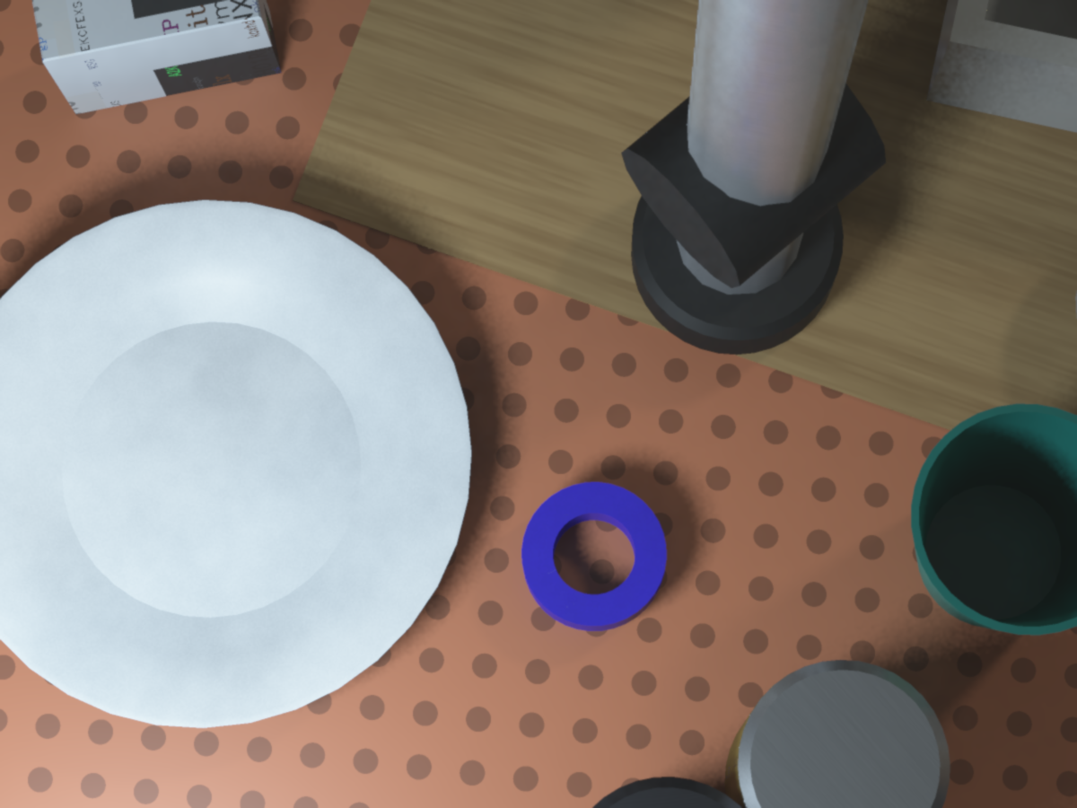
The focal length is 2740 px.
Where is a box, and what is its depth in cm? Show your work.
Location: (152, 47)
Opposite edges: (42, 59), (270, 16)
Apparent span = sqrt((270 - 42)**2 + (59 - 16)**2) = 232 px
True span ~ 9.0 cm
Depth = focal length * true span / apparent span = 2740 * 9.0 / 232 = 106.3 cm
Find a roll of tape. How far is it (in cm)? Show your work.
Location: (573, 513)
Opposite edges: (594, 482), (594, 630)
Apparent span = 630 - 482 = 148 px
True span ~ 5.8 cm
Depth = focal length * true span / apparent span = 2740 * 5.8 / 148 = 107.4 cm
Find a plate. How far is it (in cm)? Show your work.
Location: (220, 463)
Opposite edges: (235, 202), (235, 724)
Apparent span = 724 - 202 = 522 px
True span ~ 20.6 cm
Depth = focal length * true span / apparent span = 2740 * 20.6 / 522 = 108.1 cm
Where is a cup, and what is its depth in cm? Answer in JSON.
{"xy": [1002, 520], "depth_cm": 107.5}
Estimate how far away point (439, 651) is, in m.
1.074
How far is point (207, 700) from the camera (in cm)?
105.1
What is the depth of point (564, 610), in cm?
105.6
